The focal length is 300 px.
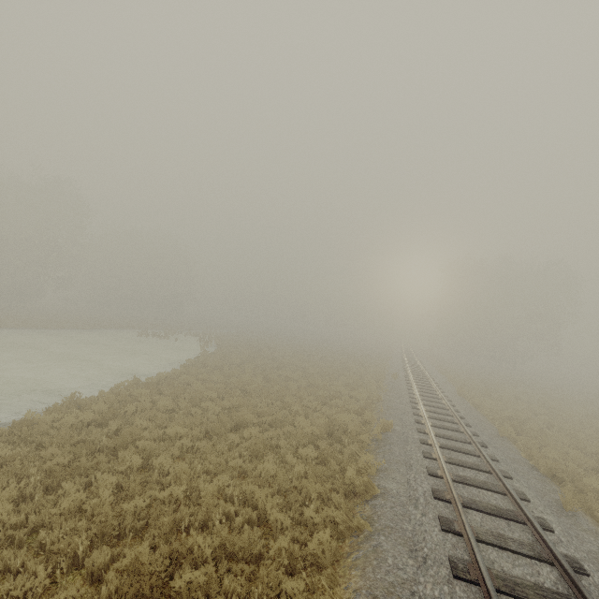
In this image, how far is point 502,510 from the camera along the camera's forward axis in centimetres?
720

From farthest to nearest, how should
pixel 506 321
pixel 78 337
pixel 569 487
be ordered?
pixel 506 321, pixel 78 337, pixel 569 487

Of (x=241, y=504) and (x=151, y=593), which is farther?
(x=241, y=504)

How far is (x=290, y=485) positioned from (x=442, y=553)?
3734mm

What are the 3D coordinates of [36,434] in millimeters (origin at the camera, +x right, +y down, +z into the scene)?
(-7506, 3867, 8562)

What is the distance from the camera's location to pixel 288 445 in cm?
1016

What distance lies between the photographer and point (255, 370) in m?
21.6

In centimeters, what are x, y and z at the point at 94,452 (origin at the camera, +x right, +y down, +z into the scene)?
(-588, 438, 858)

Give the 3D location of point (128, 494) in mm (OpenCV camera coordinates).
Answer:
(-3825, 4370, 6707)

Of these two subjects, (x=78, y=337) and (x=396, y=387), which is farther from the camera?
(x=78, y=337)

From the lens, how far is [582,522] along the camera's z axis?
758 centimetres

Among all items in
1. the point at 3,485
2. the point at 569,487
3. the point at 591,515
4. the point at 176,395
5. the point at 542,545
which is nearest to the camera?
the point at 542,545

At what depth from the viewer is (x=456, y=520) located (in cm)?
657

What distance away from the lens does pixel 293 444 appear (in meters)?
10.4

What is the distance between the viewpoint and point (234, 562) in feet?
17.4

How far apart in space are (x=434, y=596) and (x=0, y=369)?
22.4 meters

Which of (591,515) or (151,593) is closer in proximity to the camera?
(151,593)

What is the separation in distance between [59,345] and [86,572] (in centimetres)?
2566
